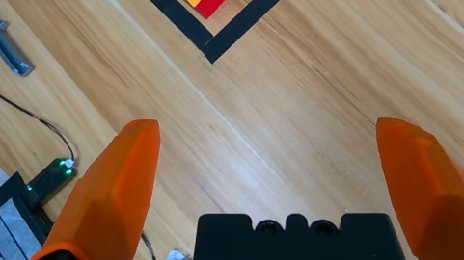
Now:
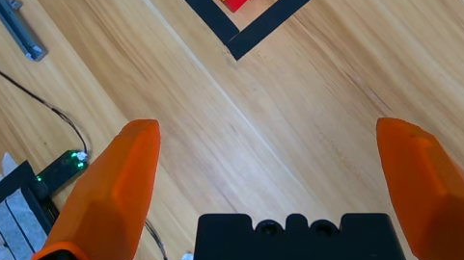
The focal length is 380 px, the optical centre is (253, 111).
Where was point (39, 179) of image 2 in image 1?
[29, 188]
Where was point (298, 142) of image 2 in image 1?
[274, 136]
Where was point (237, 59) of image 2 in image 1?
[212, 62]
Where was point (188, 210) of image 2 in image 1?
[174, 210]
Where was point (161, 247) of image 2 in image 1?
[149, 247]
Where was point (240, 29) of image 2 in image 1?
[214, 34]
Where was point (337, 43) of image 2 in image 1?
[304, 41]
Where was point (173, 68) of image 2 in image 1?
[152, 75]
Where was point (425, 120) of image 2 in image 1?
[392, 107]
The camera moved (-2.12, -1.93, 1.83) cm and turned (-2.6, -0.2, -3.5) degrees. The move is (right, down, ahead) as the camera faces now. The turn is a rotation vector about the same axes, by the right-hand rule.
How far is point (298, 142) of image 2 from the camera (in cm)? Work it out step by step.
Match in image 1: (274, 136)
Lens distortion: small
Corrected for the turn = (274, 136) rotated by (2.6, 0.2, 3.5) degrees = (274, 120)
Shift in x = 274 − 298 = -24 px
Pixels from centre = 274 − 253 = 21 px
Depth = (focal length × move right − pixels from centre × move ahead) ÷ shift = (380 × (-2.12) − 21 × 1.83) ÷ (-24) = (-805.6 − 38.43) ÷ (-24) = -844.03 ÷ (-24) = 35.2 cm
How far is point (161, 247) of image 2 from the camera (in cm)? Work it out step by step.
Match in image 1: (149, 247)
Lens distortion: small
Corrected for the turn = (149, 247) rotated by (2.6, 0.2, 3.5) degrees = (144, 221)
Shift in y = 221 − 247 = -26 px
Pixels from centre = 221 − 111 = 110 px
Depth = (focal length × move down − pixels from centre × move ahead) ÷ shift = (380 × (-1.93) − 110 × 1.83) ÷ (-26) = (-733.4 − 201.3) ÷ (-26) = -934.7 ÷ (-26) = 36.0 cm
